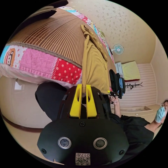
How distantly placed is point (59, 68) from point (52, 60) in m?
0.04

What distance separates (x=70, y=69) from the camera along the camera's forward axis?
0.21 m

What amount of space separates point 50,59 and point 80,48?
203 millimetres

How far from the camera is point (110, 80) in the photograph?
76.2 centimetres

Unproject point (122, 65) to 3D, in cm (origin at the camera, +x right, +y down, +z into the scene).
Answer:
(228.8, -125.9, 231.2)

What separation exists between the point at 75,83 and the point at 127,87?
10.775ft

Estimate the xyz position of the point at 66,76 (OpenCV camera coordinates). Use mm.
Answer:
(-82, -43, 214)

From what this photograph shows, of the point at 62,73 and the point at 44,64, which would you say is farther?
the point at 62,73

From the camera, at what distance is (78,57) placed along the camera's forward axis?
0.25 meters

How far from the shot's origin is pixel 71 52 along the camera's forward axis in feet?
0.70

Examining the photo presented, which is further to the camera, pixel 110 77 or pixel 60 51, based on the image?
pixel 110 77

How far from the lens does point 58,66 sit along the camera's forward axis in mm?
175

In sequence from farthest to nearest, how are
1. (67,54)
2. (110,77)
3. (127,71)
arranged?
(127,71) > (110,77) > (67,54)

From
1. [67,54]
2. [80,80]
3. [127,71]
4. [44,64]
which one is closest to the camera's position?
[44,64]

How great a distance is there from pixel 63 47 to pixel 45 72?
14.3 cm

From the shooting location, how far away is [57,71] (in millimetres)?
178

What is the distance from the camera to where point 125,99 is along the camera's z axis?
229.3 cm

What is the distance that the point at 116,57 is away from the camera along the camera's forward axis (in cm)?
213.1

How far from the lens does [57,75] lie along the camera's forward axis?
0.18 m

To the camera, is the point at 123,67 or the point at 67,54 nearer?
the point at 67,54

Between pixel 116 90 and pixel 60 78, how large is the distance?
2.739 feet

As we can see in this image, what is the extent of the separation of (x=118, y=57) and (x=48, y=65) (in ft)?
10.08

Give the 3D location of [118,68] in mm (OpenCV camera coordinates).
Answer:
(1936, -1042, 2368)
